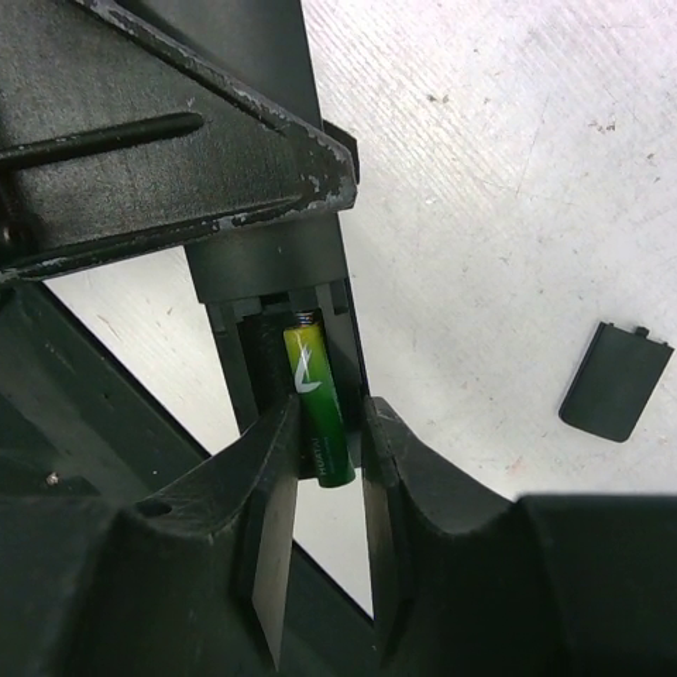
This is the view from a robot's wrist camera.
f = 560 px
the green battery located at x=303, y=339 offset left or right ... left: 0.6 cm
depth at the green battery located at x=303, y=339 ... 14.1 cm
